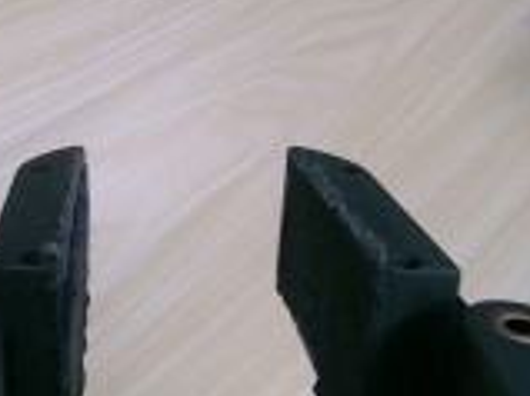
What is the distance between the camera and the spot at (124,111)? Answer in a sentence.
I'd estimate 305mm.
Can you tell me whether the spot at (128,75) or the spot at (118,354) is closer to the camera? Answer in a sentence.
The spot at (118,354) is nearer the lens.
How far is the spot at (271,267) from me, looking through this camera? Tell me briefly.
295mm, roughly.
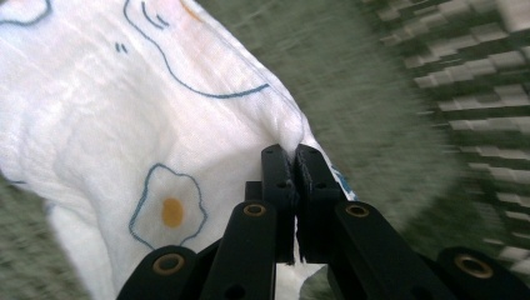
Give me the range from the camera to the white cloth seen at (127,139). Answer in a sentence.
The white cloth seen at (127,139) sits about 114mm away.
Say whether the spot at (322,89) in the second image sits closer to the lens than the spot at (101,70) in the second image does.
nope
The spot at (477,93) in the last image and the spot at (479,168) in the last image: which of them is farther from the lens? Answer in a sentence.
The spot at (479,168) in the last image lies farther out.
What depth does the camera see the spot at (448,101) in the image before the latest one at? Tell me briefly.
Close to 385mm.
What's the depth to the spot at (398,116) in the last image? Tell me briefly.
Close to 150mm.
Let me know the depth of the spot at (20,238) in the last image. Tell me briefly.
Roughly 133mm.
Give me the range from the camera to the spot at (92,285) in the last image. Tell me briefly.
Depth: 123mm.
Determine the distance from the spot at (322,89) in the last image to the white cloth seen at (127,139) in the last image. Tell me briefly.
Close to 98mm.
